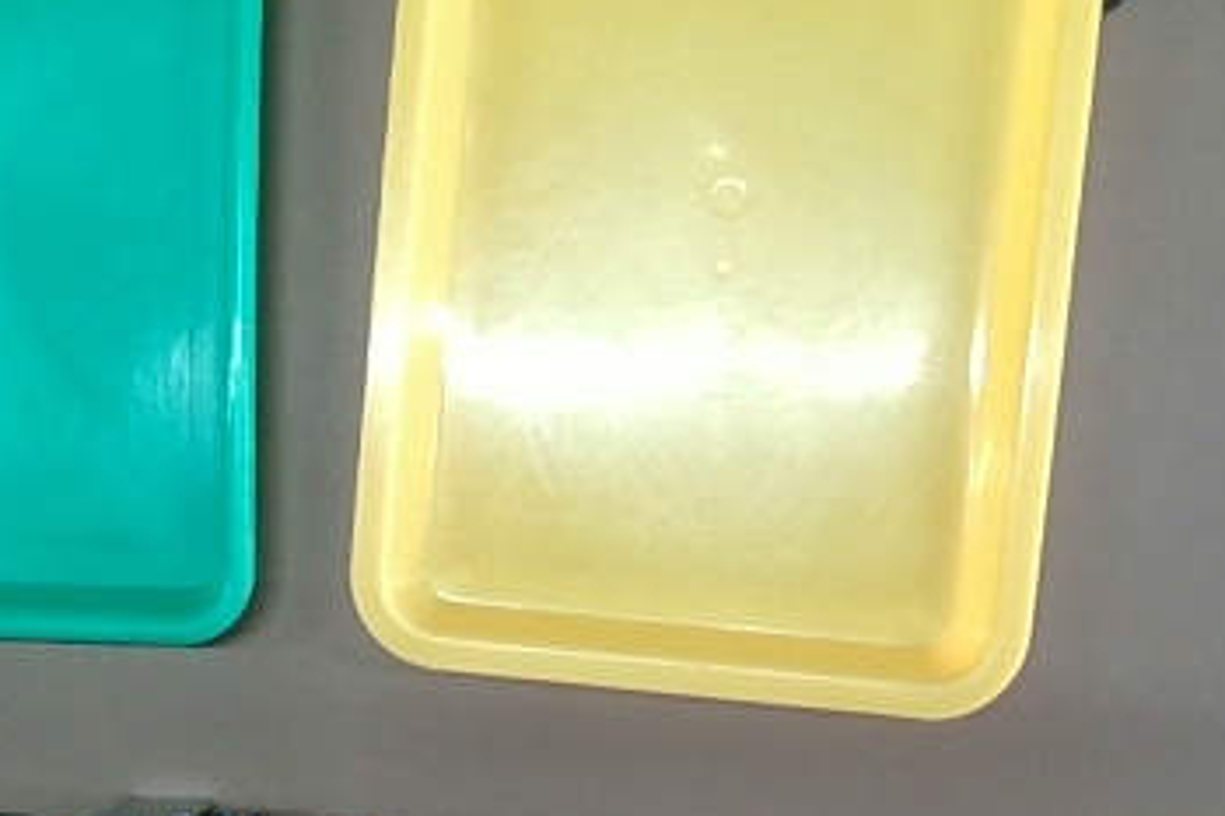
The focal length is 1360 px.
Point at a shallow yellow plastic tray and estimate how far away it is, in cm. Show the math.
Pixel: (743, 89)
Edge pixels: (382, 221), (1065, 286)
Size in the image = √((1065 − 382)² + (286 − 221)²) = 686 px
True size ≈ 26.2 cm
Distance = focal length × true size ÷ size in the image = 1360 × 26.2 ÷ 686 = 51.9 cm
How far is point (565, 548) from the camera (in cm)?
55.1
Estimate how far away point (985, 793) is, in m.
0.556
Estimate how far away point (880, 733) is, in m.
0.555
